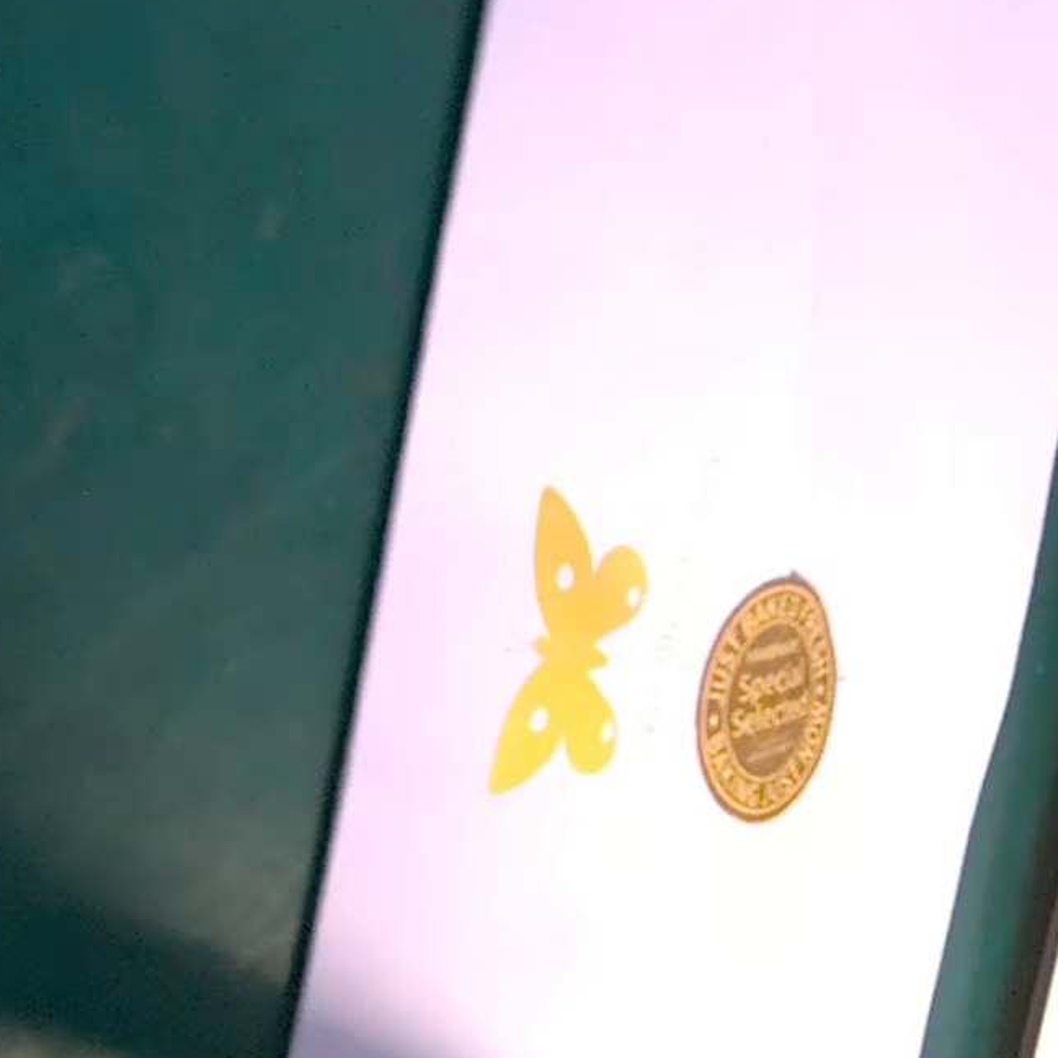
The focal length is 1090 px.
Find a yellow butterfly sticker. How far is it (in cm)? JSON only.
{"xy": [590, 588], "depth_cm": 9.9}
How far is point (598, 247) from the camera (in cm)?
9.3
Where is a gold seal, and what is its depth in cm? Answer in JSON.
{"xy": [764, 711], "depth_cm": 11.9}
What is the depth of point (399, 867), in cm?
9.1
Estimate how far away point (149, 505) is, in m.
0.073
